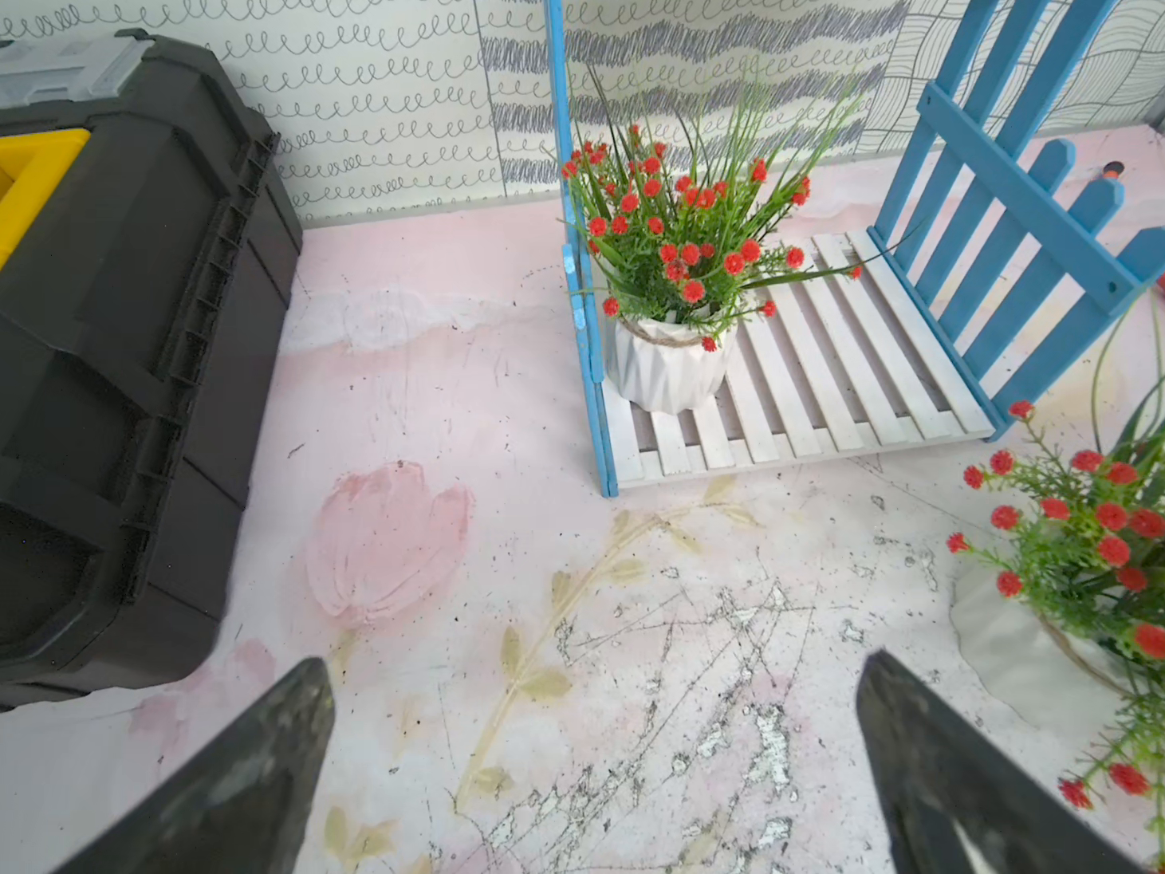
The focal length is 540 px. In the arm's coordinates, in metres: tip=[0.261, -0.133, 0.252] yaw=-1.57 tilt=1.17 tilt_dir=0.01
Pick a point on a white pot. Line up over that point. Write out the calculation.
White pot: at (667, 373)
Spot straight below the gripper: (605, 804)
Gap right in the image ≈ 0.044 m
Gap up in the image ≈ 0.210 m
Image right, in the arm's axes = (cos(yaw), sin(yaw)) = (cos(-1.57), sin(-1.57)) = (0.001, -1.000)
Image up, in the arm's axes = (-sin(yaw), cos(yaw)) = (1.000, 0.001)
Move = gap right * image right + gap up * image up = 0.044 * (0.001, -1.000) + 0.210 * (1.000, 0.001) = (0.210, -0.044) m
New position = tip + move = (0.261, -0.133) + (0.210, -0.044) = (0.471, -0.177) m
Length of the move = sqrt(0.210^2 + (-0.044)^2) = 0.215 m
Lined up before the move (within 0.02 m)? 0.215 >= 0.02, so no
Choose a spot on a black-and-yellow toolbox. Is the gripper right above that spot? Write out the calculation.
Black-and-yellow toolbox: at (72, 234)
Spot straight below the gripper: (605, 804)
Gap right in the image ≈ -0.270 m
Gap up in the image ≈ 0.210 m
Image right, in the arm's axes = (cos(yaw), sin(yaw)) = (cos(-1.57), sin(-1.57)) = (0.001, -1.000)
Image up, in the arm's axes = (-sin(yaw), cos(yaw)) = (1.000, 0.001)
Move = gap right * image right + gap up * image up = -0.270 * (0.001, -1.000) + 0.210 * (1.000, 0.001) = (0.210, 0.270) m
New position = tip + move = (0.261, -0.133) + (0.210, 0.270) = (0.471, 0.137) m
Length of the move = sqrt(0.210^2 + 0.270^2) = 0.342 m
Lined up (within 0.02 m)? 0.342 >= 0.02, so no
